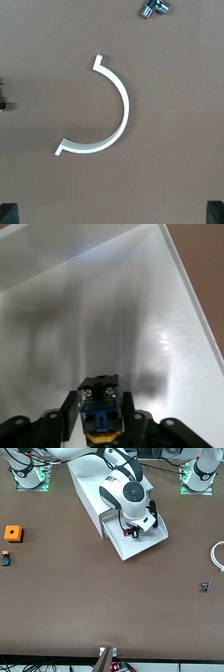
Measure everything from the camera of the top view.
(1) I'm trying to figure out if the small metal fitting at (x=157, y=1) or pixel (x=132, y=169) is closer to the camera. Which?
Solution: small metal fitting at (x=157, y=1)
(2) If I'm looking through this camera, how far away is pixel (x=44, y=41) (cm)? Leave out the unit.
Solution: 54.3
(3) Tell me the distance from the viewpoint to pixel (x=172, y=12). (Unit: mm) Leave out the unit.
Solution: 511
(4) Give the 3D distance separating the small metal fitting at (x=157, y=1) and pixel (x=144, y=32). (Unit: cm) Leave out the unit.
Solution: 5.5
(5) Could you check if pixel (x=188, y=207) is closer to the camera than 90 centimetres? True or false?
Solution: true
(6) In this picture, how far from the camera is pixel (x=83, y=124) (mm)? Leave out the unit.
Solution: 579
